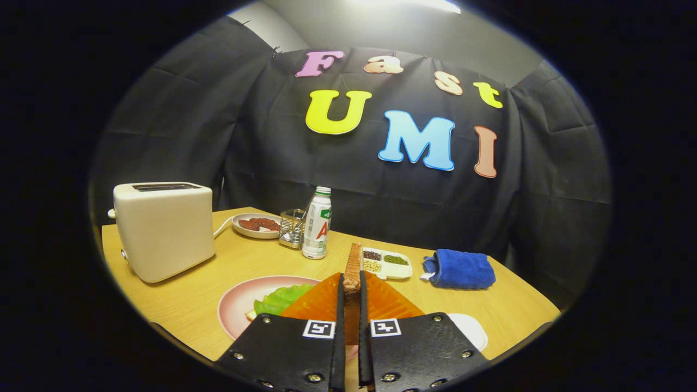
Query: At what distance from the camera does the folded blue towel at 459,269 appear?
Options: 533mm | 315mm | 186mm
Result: 315mm
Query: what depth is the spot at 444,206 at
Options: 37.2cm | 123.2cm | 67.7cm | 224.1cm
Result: 67.7cm
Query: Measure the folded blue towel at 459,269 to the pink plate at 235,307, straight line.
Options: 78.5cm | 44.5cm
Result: 44.5cm
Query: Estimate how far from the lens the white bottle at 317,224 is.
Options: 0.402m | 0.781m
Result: 0.402m
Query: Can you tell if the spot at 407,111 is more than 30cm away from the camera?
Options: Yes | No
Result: Yes
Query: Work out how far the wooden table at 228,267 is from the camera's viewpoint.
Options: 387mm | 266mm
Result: 266mm
